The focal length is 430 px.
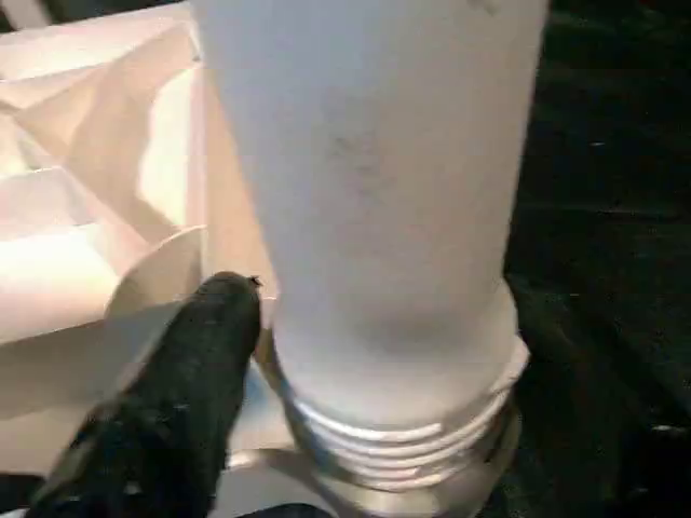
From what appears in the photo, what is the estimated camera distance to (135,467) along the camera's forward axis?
2.16 inches

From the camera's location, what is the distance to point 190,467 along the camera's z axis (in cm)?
6.2
